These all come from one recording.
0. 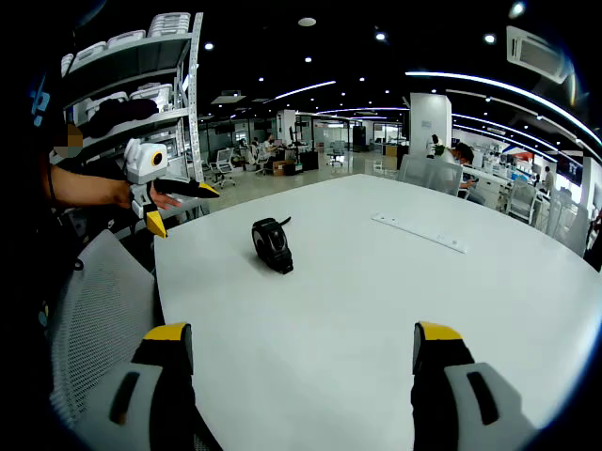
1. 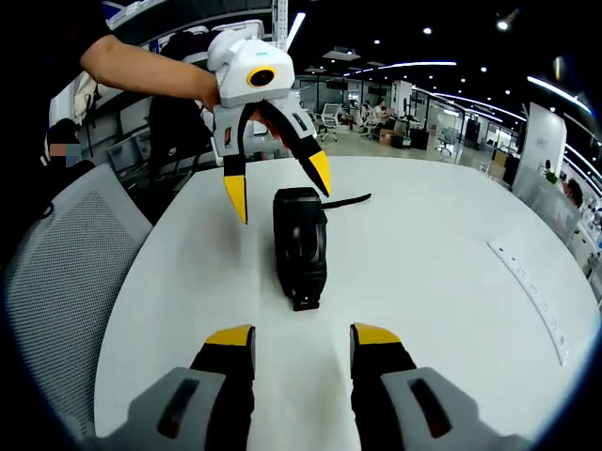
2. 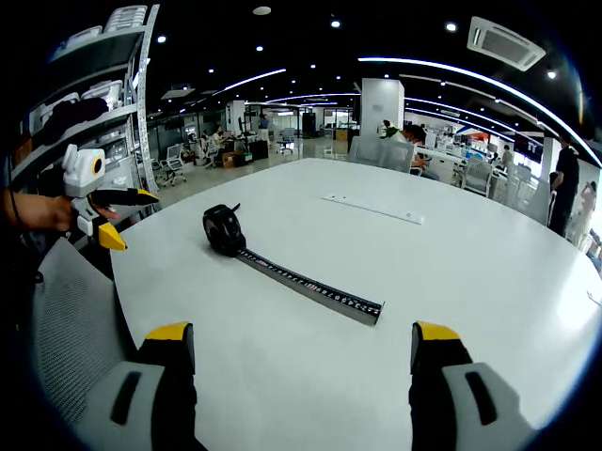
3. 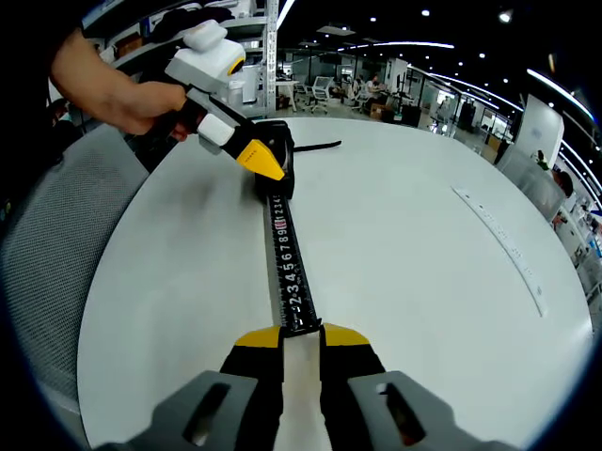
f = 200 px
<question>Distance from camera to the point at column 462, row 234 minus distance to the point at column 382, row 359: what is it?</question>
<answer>95 mm.</answer>
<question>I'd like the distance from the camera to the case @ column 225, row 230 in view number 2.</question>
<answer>327 mm.</answer>
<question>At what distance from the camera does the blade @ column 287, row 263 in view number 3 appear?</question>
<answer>156 mm.</answer>
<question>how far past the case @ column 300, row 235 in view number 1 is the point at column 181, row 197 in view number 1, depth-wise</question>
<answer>209 mm.</answer>
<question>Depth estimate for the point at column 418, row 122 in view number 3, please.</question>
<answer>3928 mm.</answer>
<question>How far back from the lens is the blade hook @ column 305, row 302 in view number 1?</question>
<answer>169 mm.</answer>
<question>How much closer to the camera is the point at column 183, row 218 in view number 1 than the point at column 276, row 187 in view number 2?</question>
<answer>381 mm.</answer>
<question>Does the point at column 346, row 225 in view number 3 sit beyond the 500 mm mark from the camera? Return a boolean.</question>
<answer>False</answer>
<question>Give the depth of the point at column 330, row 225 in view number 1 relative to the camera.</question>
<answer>276 mm.</answer>
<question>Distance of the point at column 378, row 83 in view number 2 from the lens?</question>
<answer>4404 mm.</answer>
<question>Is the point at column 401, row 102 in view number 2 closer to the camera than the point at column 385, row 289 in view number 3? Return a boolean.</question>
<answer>False</answer>
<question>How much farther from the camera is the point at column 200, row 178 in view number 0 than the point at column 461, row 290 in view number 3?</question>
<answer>831 mm.</answer>
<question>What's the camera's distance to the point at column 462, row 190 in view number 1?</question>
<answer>410 mm.</answer>
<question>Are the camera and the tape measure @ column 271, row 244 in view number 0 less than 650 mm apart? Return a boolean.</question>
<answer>True</answer>
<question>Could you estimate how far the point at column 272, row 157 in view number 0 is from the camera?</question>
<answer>5253 mm.</answer>
